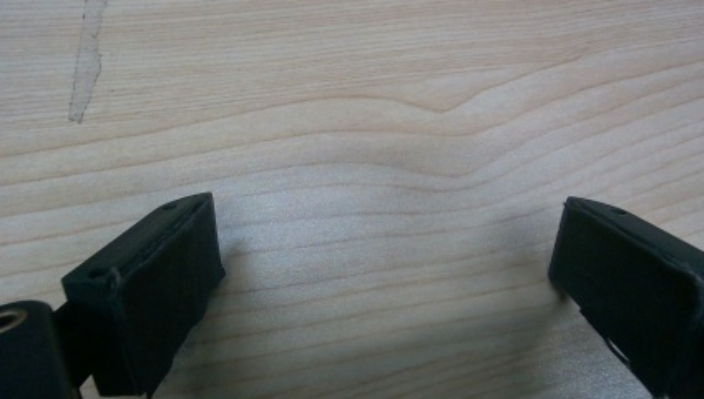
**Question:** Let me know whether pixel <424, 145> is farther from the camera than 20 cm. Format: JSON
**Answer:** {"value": false}

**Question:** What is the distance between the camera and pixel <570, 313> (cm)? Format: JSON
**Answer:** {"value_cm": 10.0}

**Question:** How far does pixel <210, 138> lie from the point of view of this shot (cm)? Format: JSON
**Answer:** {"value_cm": 11.7}

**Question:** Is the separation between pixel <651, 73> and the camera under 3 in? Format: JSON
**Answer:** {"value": false}

